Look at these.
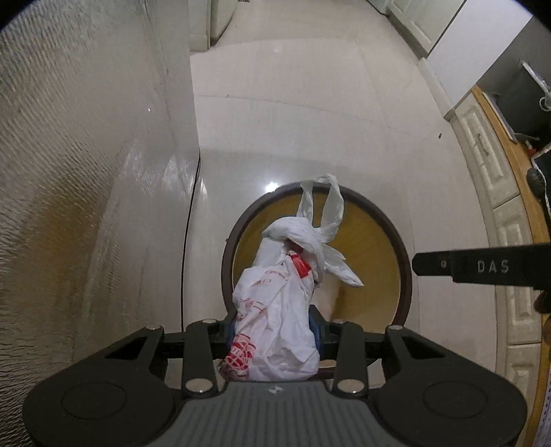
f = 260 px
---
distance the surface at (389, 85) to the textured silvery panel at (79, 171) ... 117.1 centimeters
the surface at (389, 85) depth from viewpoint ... 85.9 centimeters
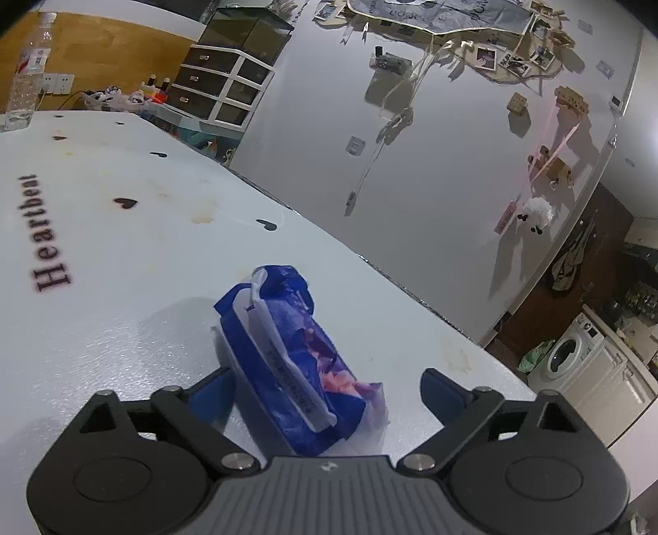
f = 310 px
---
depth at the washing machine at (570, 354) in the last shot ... 187.0 centimeters
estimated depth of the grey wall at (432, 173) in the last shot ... 80.5 centimeters
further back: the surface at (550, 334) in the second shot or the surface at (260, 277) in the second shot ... the surface at (550, 334) in the second shot
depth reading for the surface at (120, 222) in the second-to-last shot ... 19.5 centimeters
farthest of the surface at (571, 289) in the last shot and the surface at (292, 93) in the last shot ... the surface at (571, 289) in the last shot
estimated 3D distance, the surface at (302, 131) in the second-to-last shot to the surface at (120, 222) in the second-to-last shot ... 62.1 centimeters
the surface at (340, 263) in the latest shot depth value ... 37.1 centimeters
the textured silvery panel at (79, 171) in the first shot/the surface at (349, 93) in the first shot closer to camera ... the textured silvery panel at (79, 171) in the first shot
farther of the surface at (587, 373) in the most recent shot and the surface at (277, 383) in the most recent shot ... the surface at (587, 373) in the most recent shot
